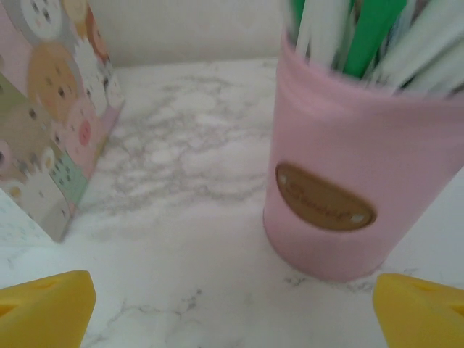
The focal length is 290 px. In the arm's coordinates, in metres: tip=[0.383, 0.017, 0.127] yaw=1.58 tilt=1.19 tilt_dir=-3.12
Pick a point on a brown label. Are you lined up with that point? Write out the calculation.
Brown label: pixel (325, 197)
Spot straight below the gripper: below the picture
Offset right in the picture ≈ 0.046 m
Offset up in the picture ≈ 0.055 m
Picture right, in the arm's axes = (cos(yaw), sin(yaw)) = (cos(1.58), sin(1.58)) = (-0.009, 1.000)
Picture up, in the arm's axes = (-sin(yaw), cos(yaw)) = (-1.000, -0.009)
Move = offset right × picture right + offset up × picture up = 0.046 × (-0.009, 1.000) + 0.055 × (-1.000, -0.009) = (-0.055, 0.046) m
New position = tip + move = (0.383, 0.017) + (-0.055, 0.046) = (0.328, 0.063) m
Length of the move = √((-0.055)² + 0.046²) = 0.072 m
Lined up (within 0.02 m)? 0.072 ≥ 0.02, so no
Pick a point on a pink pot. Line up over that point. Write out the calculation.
Pink pot: pixel (348, 188)
Spot straight below the gripper: below the picture
Offset right in the picture ≈ 0.052 m
Offset up in the picture ≈ 0.051 m
Picture right, in the arm's axes = (cos(yaw), sin(yaw)) = (cos(1.58), sin(1.58)) = (-0.009, 1.000)
Picture up, in the arm's axes = (-sin(yaw), cos(yaw)) = (-1.000, -0.009)
Move = offset right × picture right + offset up × picture up = 0.052 × (-0.009, 1.000) + 0.051 × (-1.000, -0.009) = (-0.051, 0.052) m
New position = tip + move = (0.383, 0.017) + (-0.051, 0.052) = (0.332, 0.069) m
Length of the move = √((-0.051)² + 0.052²) = 0.073 m
Lined up before moving (within 0.02 m)? 0.073 ≥ 0.02, so no
